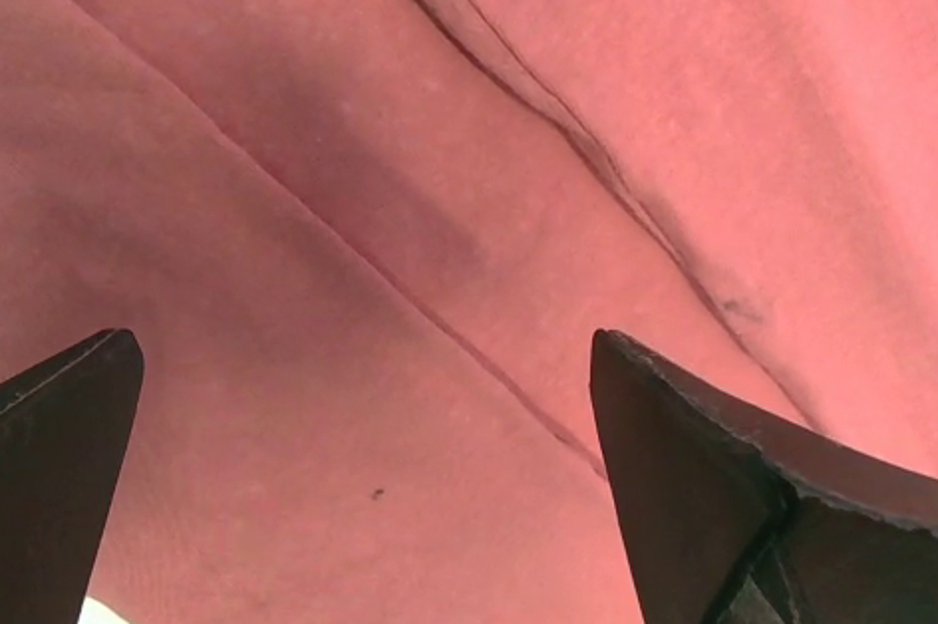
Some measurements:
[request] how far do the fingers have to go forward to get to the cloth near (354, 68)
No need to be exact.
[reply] approximately 0.05 m
